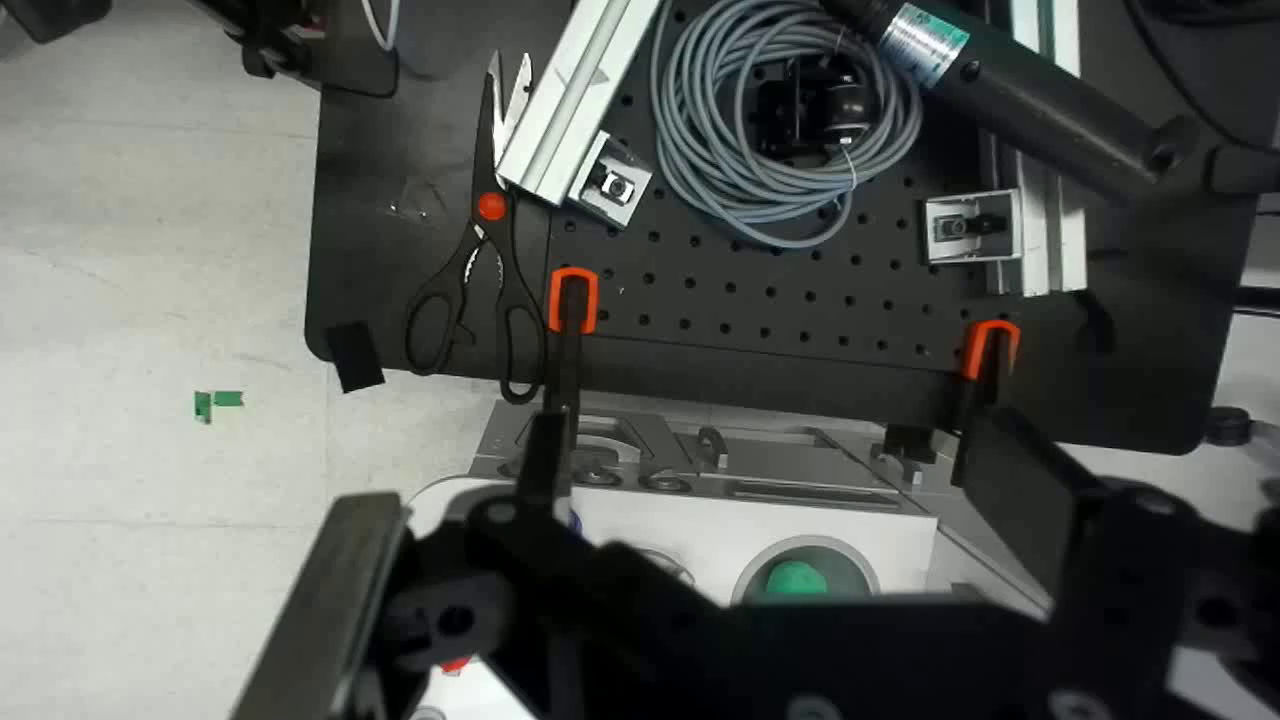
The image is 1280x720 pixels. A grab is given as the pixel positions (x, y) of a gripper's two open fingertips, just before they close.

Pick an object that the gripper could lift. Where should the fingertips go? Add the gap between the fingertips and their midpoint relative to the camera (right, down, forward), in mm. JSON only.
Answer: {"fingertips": [[939, 344], [1033, 354]], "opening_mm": 65, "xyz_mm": [227, -7, 478]}

